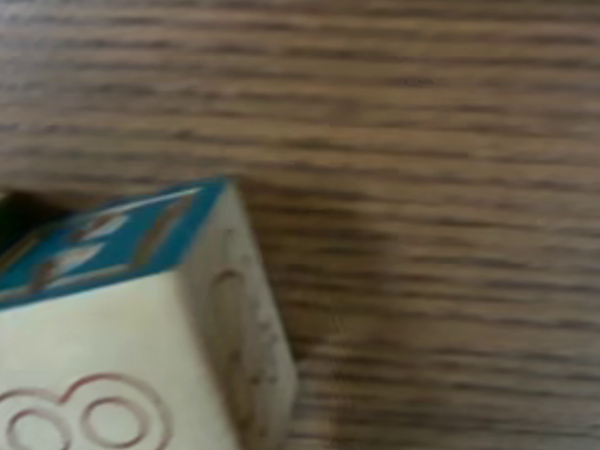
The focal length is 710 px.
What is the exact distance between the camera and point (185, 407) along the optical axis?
69 mm

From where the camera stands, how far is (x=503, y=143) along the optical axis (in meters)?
0.09

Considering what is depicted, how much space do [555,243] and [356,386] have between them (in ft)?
0.11

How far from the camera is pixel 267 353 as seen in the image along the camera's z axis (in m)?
0.09

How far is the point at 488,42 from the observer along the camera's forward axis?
0.08 meters

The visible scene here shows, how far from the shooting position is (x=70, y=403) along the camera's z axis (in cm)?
6.9

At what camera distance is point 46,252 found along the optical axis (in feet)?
0.26

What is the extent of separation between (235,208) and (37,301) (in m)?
0.03

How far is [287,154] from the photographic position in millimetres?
88

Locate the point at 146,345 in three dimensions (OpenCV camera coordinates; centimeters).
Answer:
(-1.4, 1.1, 6.7)

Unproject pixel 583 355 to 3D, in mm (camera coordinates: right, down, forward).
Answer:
(39, 18, 96)

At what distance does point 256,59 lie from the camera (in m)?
0.08

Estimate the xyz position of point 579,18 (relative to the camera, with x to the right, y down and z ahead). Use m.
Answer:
(0.032, -0.024, 0.080)

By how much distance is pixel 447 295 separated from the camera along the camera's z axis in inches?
3.70

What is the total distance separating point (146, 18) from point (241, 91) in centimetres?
1.4
